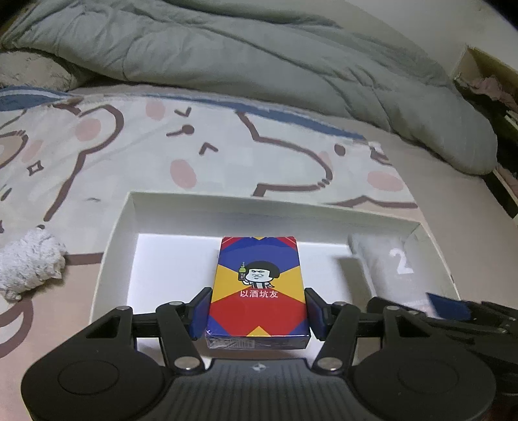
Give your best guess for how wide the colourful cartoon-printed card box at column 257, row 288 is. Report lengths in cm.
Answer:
The physical width of the colourful cartoon-printed card box at column 257, row 288 comes out to 5.4 cm.
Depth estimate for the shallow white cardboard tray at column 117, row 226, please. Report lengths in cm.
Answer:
Relative to the camera, the shallow white cardboard tray at column 117, row 226 sits at a depth of 14.6 cm.
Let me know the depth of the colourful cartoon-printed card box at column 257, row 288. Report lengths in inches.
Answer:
In camera coordinates, the colourful cartoon-printed card box at column 257, row 288 has a depth of 5.6 in.
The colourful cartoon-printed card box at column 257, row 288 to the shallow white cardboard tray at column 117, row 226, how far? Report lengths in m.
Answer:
The distance from the colourful cartoon-printed card box at column 257, row 288 to the shallow white cardboard tray at column 117, row 226 is 0.103 m.
